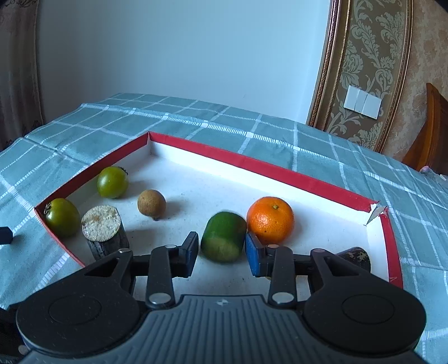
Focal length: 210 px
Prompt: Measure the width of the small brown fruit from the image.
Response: Best guess: 28 mm.

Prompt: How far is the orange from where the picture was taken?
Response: That's 166 mm.

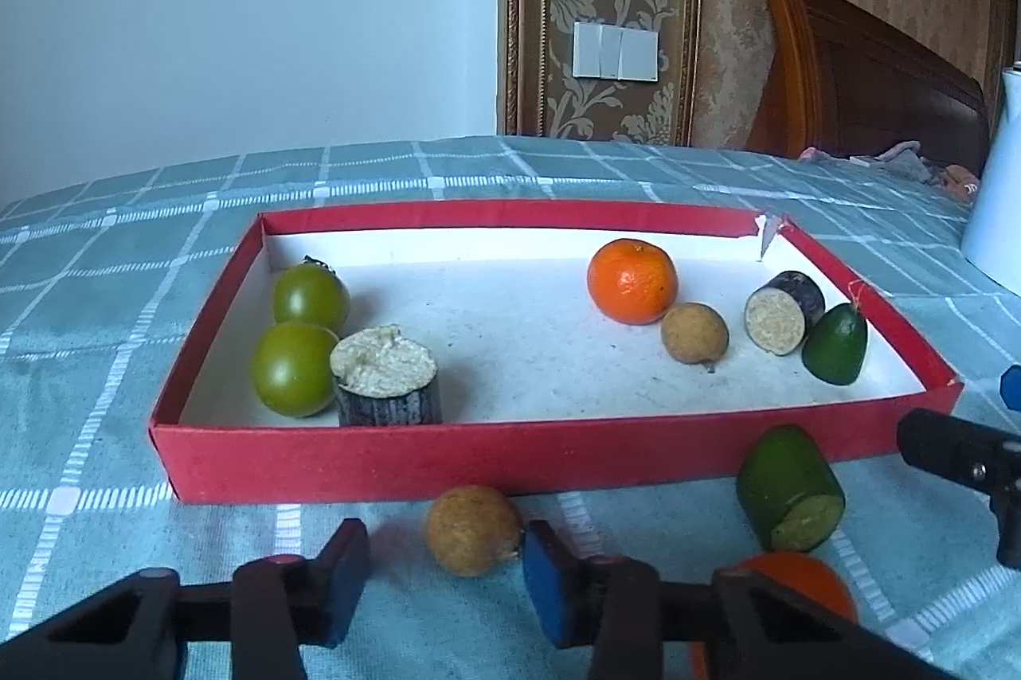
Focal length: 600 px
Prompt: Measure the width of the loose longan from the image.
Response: Best guess: 26 mm.

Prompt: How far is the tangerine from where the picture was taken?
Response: That's 254 mm.

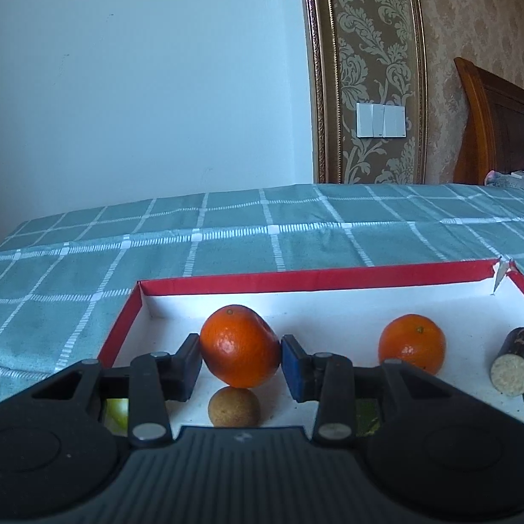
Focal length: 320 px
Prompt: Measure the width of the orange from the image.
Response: Best guess: 33 mm.

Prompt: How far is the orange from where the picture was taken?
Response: That's 131 mm.

